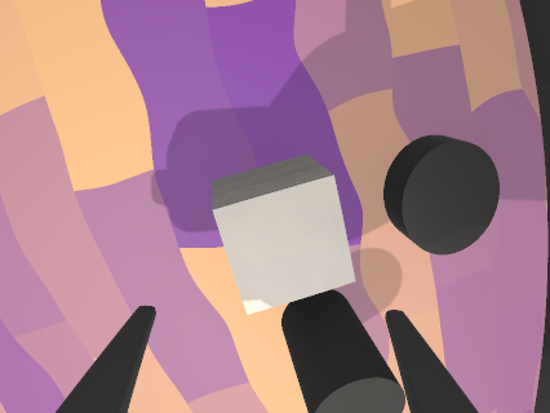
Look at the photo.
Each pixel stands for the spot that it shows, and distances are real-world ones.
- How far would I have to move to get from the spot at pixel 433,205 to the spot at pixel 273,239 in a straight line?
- 7.6 cm
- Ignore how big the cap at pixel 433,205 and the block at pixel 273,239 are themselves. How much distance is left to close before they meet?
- 3.1 cm
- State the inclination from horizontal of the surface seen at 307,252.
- 0°
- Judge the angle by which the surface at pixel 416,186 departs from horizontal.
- 0°
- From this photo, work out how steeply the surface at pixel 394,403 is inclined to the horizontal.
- 0°
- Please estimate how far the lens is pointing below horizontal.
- 71°
